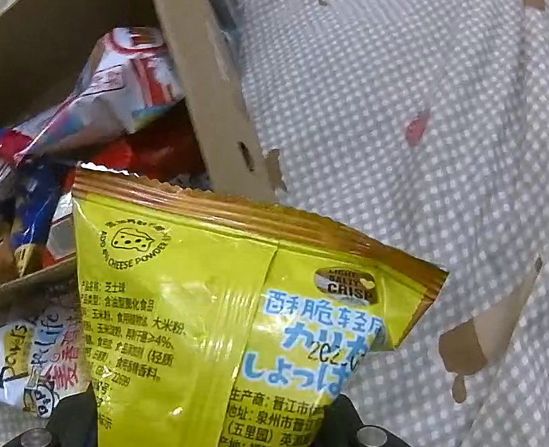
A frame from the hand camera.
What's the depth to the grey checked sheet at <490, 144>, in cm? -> 20.4 cm
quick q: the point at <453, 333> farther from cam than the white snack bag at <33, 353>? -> no
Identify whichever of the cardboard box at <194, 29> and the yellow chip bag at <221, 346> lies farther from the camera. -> the cardboard box
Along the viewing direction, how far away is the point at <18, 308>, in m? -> 0.233 m
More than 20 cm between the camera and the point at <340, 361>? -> no
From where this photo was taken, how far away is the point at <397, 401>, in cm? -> 17.9 cm
